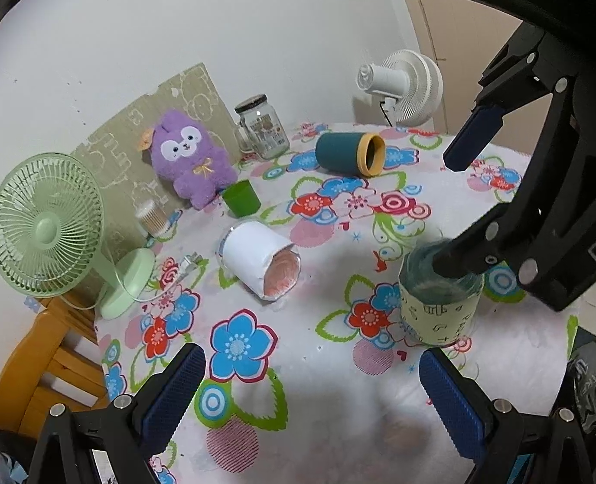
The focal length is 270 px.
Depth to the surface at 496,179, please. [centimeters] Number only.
29.1
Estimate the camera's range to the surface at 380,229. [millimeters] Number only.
306
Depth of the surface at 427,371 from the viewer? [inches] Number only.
3.7
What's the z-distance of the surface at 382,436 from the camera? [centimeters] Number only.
15.5
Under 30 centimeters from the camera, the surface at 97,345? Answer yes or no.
no
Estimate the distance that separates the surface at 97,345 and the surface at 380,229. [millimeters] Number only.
702
